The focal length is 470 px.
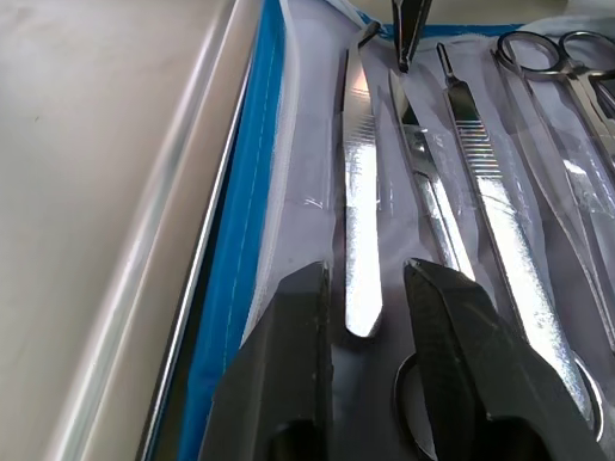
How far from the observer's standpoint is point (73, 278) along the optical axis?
12.5 centimetres

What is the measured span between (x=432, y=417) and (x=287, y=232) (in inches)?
2.05

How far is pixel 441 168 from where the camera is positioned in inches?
5.10

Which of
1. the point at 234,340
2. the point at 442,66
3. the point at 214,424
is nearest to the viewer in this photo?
the point at 214,424

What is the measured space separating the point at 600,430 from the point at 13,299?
139 mm

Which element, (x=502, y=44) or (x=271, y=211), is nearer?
(x=271, y=211)

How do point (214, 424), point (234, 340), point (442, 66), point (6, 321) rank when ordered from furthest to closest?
point (442, 66) > point (6, 321) > point (234, 340) > point (214, 424)

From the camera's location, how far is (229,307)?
0.098 metres

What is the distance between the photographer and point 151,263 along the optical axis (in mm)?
112

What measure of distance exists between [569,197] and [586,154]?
0.065 feet

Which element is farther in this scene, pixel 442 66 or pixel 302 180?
pixel 442 66

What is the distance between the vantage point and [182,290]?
106 millimetres

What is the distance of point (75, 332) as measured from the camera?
116mm

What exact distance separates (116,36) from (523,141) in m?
0.160

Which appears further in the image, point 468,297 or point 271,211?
point 271,211

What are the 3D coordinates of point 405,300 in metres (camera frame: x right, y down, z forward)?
(0.022, 0.015, 0.102)

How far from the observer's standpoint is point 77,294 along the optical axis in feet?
0.401

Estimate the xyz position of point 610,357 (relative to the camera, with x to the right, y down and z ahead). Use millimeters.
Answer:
(65, 27, 96)

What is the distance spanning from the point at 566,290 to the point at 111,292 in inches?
4.42

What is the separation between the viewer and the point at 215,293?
0.098 m

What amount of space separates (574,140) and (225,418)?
5.07 inches

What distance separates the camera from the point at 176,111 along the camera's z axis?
0.160 metres

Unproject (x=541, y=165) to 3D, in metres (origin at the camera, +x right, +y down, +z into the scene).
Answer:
(0.067, -0.019, 0.131)
